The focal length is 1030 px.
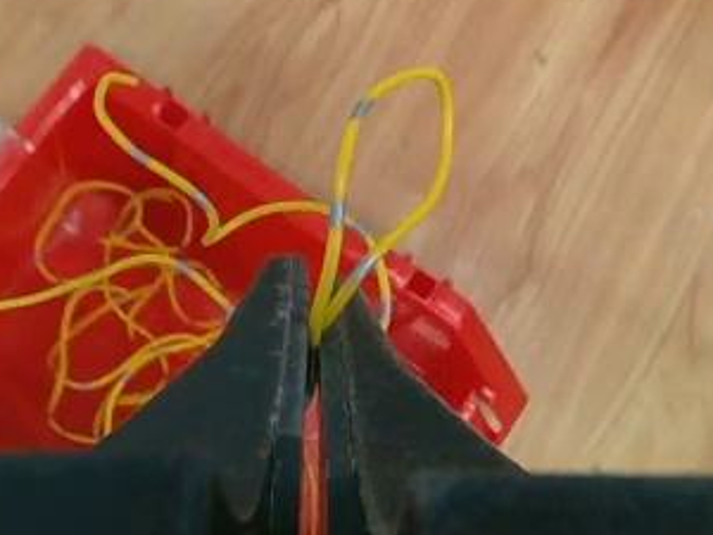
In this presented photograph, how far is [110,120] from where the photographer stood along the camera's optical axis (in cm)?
30.5

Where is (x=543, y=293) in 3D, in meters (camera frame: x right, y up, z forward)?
(0.070, -0.009, 0.391)

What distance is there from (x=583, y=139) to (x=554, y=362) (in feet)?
0.290

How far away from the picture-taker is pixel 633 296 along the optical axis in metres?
0.397

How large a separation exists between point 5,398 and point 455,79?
20.3cm

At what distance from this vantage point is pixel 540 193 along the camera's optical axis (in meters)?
0.398

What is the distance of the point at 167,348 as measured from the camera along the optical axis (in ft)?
1.165

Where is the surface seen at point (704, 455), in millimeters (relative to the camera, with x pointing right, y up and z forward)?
(128, -68, 391)

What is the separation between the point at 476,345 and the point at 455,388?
0.104 ft

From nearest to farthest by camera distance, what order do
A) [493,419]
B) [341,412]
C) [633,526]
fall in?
[633,526], [341,412], [493,419]

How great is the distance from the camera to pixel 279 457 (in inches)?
3.32

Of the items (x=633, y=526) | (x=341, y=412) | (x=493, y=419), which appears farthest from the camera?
(x=493, y=419)

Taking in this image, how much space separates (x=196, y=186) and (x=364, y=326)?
0.669 feet

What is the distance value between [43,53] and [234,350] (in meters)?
0.298

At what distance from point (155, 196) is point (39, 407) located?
0.081 meters

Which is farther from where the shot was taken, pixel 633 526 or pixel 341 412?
pixel 341 412

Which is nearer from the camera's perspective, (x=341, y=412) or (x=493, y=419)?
(x=341, y=412)

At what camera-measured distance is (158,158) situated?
1.028 ft

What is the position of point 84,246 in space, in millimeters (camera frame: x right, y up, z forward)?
(-96, 8, 361)

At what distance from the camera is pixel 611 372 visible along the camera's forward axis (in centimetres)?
39.1

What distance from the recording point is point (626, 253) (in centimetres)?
39.9

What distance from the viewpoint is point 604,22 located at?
16.31 inches

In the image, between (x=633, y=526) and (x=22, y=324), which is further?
(x=22, y=324)
